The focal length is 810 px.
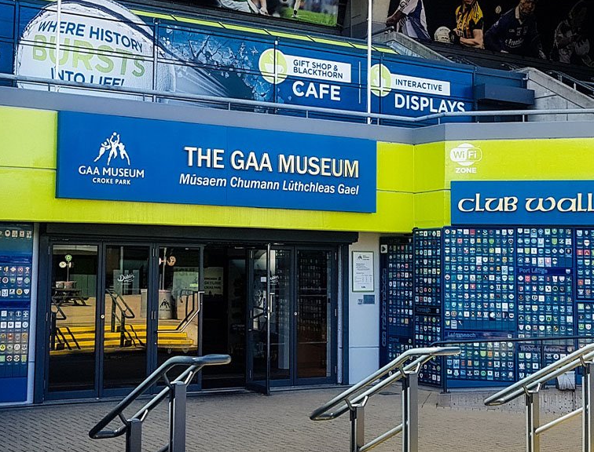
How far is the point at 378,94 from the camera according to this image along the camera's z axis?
16.2 metres

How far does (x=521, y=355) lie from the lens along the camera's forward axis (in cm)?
1121

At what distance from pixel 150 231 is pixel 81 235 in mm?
962

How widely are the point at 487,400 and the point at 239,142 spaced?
5826mm

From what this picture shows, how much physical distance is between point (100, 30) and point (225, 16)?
5.67 metres

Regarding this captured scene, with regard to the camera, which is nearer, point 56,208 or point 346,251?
point 56,208

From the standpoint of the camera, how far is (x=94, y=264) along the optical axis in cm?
1100

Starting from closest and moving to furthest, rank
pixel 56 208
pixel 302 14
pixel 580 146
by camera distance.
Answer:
1. pixel 56 208
2. pixel 580 146
3. pixel 302 14

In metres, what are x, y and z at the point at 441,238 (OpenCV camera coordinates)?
(2.19, 0.18, 12.41)

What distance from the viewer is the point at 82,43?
13.7 m

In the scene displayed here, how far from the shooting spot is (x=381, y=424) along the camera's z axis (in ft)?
32.6

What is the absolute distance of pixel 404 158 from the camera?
12976mm

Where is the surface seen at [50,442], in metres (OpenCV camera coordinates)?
(-2.54, 2.24, 8.23)

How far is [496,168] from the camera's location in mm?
12305

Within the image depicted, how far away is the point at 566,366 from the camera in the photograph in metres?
7.28

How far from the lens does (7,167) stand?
32.8 ft

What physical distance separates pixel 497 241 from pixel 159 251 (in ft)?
16.5

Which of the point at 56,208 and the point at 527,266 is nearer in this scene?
the point at 56,208

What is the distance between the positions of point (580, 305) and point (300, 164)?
4.56m

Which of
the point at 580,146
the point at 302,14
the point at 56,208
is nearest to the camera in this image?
the point at 56,208

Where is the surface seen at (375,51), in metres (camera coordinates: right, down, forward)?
(1.70, -3.80, 17.62)

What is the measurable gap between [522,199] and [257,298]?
4.24 meters
